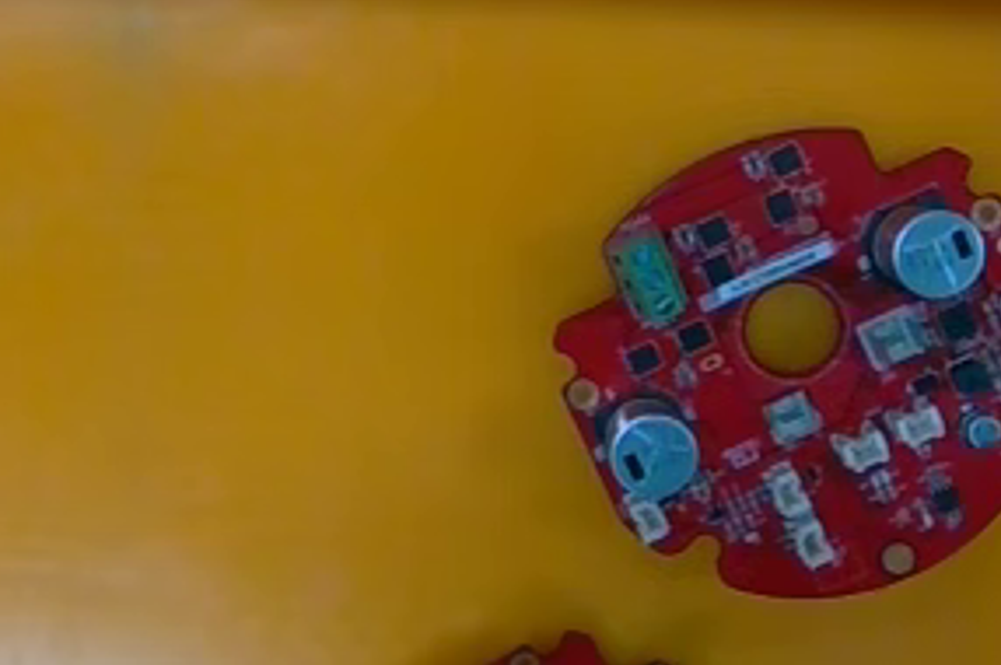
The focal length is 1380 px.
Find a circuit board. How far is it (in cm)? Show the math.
Position in the image: (911, 435)
Edges: (711, 157), (918, 571)
Size in the image = sqrt((918 - 711)**2 + (571 - 157)**2) = 463 px
Actual size ~ 9.0 cm
Distance from the camera = focal length * actual size / size in the image = 1380 * 9.0 / 463 = 26.8 cm
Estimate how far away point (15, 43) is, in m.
0.267
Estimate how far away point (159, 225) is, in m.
0.274
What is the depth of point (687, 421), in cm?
26.8
